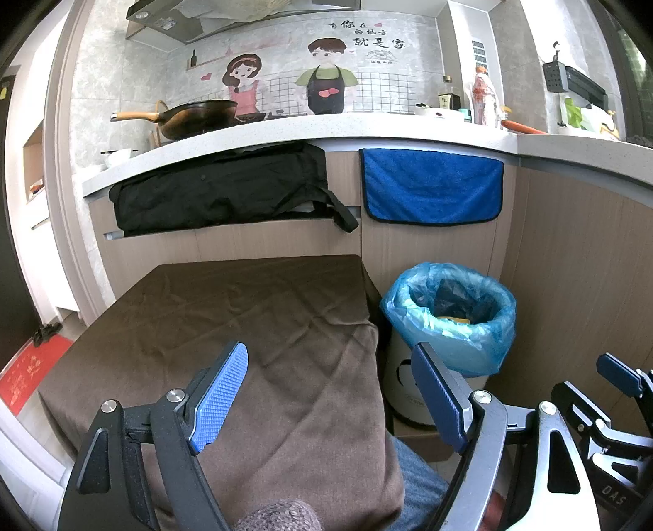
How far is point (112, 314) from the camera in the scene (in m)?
0.417

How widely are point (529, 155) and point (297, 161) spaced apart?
21.45 inches

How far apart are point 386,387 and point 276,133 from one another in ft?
1.996

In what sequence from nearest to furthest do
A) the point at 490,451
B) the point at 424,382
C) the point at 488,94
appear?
1. the point at 490,451
2. the point at 424,382
3. the point at 488,94

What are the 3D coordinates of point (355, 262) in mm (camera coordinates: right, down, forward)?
(67, -8, 585)

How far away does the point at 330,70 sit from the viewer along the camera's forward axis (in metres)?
0.883

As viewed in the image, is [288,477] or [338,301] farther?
[338,301]

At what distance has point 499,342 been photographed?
330 mm

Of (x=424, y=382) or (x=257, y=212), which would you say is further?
(x=257, y=212)

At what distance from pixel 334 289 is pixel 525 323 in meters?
0.495

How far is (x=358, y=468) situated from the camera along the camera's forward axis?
17.8cm

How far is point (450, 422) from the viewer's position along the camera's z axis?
0.214 feet

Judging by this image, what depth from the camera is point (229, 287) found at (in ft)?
1.652

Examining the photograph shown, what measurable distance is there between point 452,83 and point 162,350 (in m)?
1.169

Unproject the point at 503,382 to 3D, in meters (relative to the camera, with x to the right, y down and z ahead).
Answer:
(0.508, 0.332, 0.546)

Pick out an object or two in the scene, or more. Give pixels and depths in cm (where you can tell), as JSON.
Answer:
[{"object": "yellow scrap", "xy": [452, 319]}, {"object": "brown tablecloth", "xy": [228, 326], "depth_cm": 38.6}]

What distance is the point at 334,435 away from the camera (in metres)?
0.213

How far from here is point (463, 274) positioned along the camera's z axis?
0.498 meters
